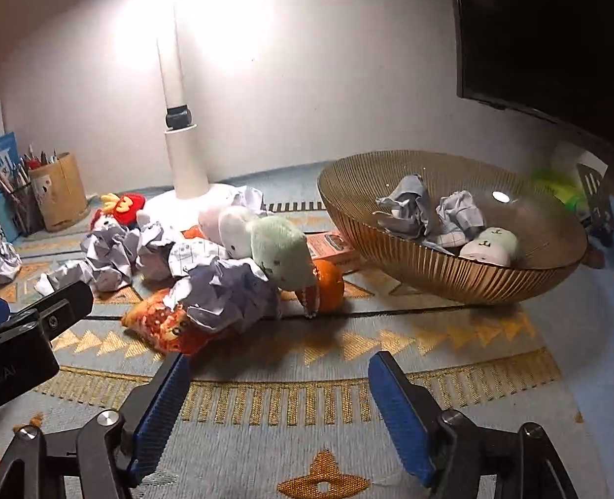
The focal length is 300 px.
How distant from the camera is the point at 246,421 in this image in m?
0.151

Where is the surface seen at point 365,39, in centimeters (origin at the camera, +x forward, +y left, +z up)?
(36.6, -9.4, 31.2)

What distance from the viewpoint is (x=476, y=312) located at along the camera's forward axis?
0.222 m

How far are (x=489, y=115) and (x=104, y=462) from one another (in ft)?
1.933

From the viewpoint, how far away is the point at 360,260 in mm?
285

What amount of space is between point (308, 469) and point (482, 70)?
17.19 inches

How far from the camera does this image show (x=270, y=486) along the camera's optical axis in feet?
0.385

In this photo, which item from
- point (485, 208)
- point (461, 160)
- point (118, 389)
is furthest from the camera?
point (461, 160)

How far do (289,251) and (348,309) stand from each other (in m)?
0.082

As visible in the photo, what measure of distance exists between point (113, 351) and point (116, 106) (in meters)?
0.413

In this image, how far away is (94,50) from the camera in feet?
1.086

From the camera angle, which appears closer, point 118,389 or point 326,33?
point 118,389

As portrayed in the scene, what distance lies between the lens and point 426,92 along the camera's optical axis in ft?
1.334

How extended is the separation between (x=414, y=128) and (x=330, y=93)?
5.56 inches

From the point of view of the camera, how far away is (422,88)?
1.322 feet

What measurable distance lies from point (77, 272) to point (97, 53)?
0.389m

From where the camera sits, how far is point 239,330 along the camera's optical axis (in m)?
0.193

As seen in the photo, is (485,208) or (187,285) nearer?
(187,285)

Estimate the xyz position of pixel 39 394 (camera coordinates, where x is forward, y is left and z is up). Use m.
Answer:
(0.143, 0.203, -0.107)

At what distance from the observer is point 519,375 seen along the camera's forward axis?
16.4 centimetres

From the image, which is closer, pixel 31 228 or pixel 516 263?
pixel 516 263

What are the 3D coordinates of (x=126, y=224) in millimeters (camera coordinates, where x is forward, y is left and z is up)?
(285, 192, 31)

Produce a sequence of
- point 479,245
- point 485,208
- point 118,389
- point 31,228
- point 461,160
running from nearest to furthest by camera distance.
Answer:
1. point 118,389
2. point 479,245
3. point 485,208
4. point 461,160
5. point 31,228
